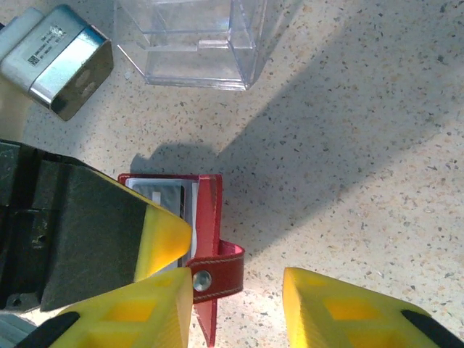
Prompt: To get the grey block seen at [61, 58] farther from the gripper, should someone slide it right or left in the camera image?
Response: left

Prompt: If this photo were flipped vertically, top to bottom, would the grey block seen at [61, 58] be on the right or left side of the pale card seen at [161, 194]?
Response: left

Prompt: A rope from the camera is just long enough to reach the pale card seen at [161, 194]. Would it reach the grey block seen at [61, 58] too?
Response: yes

